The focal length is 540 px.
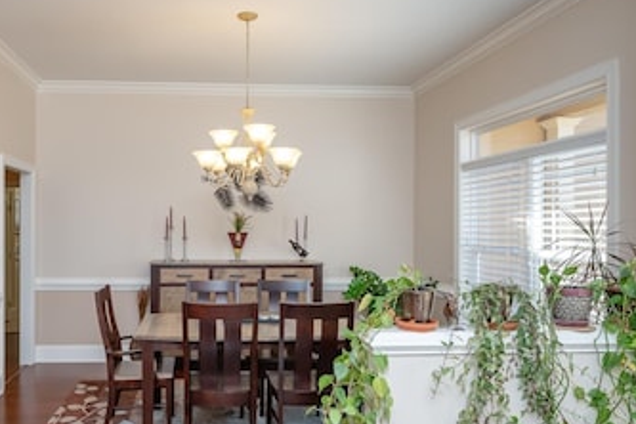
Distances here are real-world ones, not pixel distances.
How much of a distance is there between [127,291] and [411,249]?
2983mm

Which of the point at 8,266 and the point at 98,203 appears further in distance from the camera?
the point at 8,266

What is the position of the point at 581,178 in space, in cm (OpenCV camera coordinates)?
(158, -20, 368)

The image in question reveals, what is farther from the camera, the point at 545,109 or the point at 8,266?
the point at 8,266

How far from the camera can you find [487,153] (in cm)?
485

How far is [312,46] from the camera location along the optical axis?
14.6 feet

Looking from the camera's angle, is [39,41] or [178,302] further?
[178,302]

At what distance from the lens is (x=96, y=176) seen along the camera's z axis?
16.9 feet

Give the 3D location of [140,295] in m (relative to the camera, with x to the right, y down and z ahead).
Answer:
(-1.61, 0.75, 4.63)

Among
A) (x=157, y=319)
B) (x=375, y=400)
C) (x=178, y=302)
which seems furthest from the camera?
(x=178, y=302)

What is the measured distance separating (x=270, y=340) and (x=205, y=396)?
20.4 inches

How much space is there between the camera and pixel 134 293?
5.20 m

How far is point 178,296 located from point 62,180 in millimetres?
1677

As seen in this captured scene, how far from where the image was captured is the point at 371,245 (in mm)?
5808

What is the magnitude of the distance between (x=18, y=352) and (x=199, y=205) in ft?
8.66

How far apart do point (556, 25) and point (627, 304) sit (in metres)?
2.29

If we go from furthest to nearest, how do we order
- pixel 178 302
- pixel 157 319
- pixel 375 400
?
pixel 178 302 > pixel 157 319 > pixel 375 400

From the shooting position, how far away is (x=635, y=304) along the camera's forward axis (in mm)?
2152

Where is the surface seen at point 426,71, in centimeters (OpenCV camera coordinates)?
(96, -131, 536)

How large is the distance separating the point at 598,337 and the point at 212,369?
1892 millimetres

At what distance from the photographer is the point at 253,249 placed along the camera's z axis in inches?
216

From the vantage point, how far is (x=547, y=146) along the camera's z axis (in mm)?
3983

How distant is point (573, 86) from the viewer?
12.0ft
